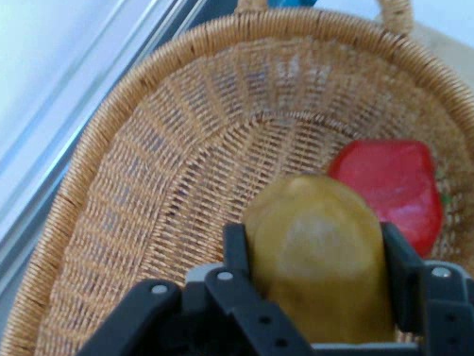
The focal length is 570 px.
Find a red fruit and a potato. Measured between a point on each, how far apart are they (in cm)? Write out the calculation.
Red fruit: pixel (393, 184), depth ≈ 32.5 cm
Potato: pixel (317, 260), depth ≈ 15.3 cm
Gap in the image plane ≈ 7.7 cm
Depth gap = 32.5 - 15.3 = 17.2 cm
Total distance = sqrt(gap in the image plane^2 + depth gap^2) = sqrt(7.7^2 + 17.2^2) = 18.8 cm
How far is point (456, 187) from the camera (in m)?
0.353
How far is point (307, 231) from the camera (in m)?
0.157
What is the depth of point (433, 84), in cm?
34.6
